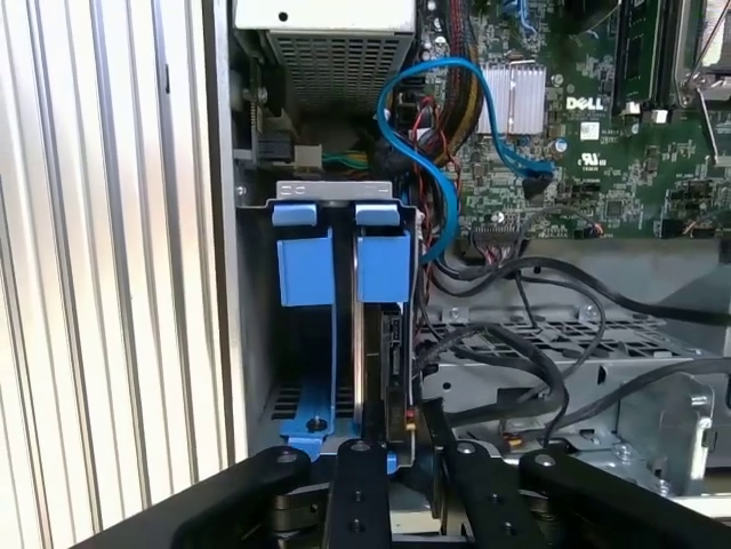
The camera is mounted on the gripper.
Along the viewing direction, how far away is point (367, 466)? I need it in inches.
4.0 in
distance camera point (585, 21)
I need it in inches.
10.1 in
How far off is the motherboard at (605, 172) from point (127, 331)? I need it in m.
0.360 m
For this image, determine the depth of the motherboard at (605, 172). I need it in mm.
316 mm
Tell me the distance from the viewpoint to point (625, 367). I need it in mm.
252 mm
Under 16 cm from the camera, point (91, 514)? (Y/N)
N
